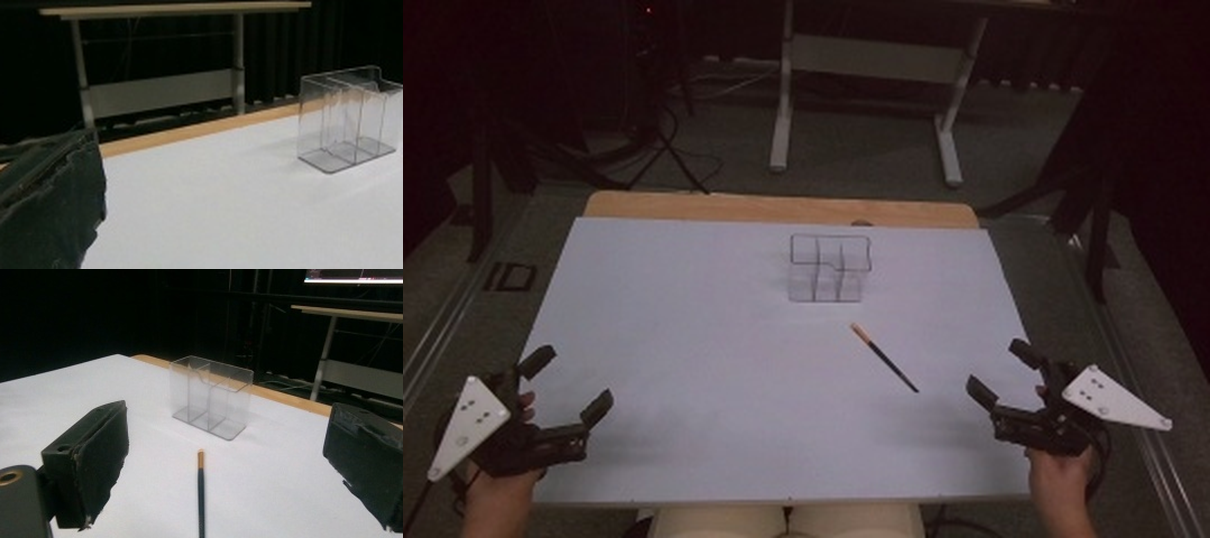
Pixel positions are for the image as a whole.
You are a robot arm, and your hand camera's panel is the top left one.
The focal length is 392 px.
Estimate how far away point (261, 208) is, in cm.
38.1
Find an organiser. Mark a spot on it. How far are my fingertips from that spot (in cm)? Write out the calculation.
Where the fingertips would meet: at (288, 158), depth ~ 11.4 cm
Organiser: at (351, 118), depth ~ 44.0 cm
Ahead = object depth - fingertip depth = 44.0 - 11.4 = 32.6 cm
Right of the fingertips ~ 9.8 cm
Down from the fingertips ~ -2.3 cm
Straight-line distance = sqrt(ahead**2 + right**2 + down**2) = sqrt(32.6**2 + 9.8**2 + (-2.3)**2) = 34.1 cm
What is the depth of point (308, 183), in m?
0.43
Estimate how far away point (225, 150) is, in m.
0.51
